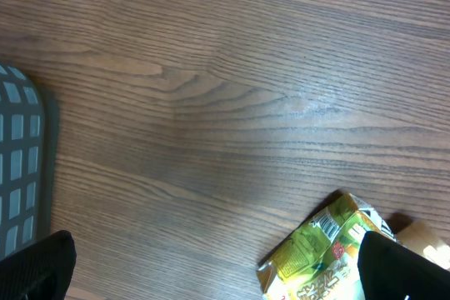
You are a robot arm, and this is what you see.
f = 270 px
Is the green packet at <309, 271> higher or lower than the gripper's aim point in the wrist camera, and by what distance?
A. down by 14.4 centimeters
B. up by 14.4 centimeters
A
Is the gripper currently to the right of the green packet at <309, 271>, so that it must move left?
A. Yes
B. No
B
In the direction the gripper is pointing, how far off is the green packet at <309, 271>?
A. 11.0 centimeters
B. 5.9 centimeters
A
